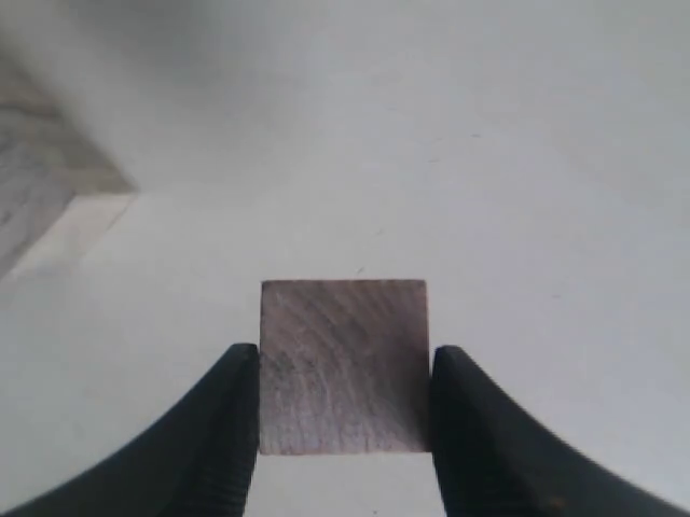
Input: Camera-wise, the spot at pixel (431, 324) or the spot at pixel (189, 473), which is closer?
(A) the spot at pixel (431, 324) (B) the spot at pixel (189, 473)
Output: (B) the spot at pixel (189, 473)
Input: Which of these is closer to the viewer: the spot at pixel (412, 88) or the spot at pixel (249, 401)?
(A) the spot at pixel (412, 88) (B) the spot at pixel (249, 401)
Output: (B) the spot at pixel (249, 401)
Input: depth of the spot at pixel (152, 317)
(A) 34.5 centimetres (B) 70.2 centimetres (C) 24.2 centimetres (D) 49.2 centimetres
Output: (C) 24.2 centimetres
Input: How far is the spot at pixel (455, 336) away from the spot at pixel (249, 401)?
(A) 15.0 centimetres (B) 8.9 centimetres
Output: (A) 15.0 centimetres
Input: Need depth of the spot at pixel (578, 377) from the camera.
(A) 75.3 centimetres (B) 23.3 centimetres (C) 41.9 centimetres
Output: (B) 23.3 centimetres
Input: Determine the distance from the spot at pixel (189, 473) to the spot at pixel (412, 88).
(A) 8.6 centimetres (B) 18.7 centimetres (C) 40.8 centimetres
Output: (B) 18.7 centimetres
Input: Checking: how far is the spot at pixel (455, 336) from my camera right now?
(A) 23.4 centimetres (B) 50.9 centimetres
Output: (A) 23.4 centimetres
